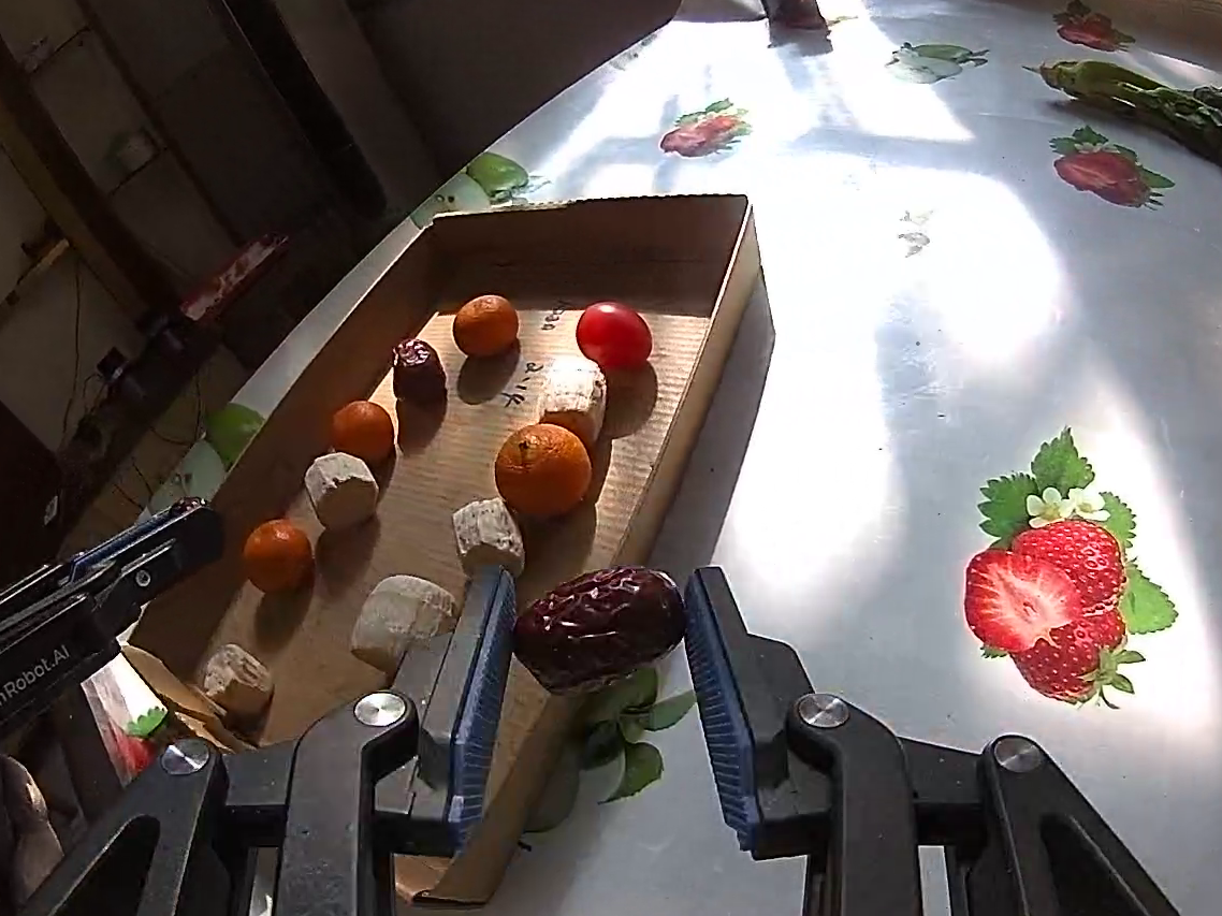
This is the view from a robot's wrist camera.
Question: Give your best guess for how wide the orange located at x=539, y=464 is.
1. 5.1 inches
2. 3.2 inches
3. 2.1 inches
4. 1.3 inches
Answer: 4

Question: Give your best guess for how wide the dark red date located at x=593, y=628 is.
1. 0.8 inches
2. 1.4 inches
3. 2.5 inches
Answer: 1

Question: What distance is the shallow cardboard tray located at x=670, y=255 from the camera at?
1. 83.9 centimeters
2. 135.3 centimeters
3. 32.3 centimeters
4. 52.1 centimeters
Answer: 3

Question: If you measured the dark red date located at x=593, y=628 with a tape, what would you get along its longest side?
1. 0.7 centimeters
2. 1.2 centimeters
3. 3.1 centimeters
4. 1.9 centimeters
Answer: 3

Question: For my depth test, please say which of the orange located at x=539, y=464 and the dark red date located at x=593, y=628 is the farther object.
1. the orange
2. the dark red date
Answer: 1

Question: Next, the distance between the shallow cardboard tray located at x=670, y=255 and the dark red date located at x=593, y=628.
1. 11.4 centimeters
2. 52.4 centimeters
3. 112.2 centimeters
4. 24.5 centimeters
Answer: 4

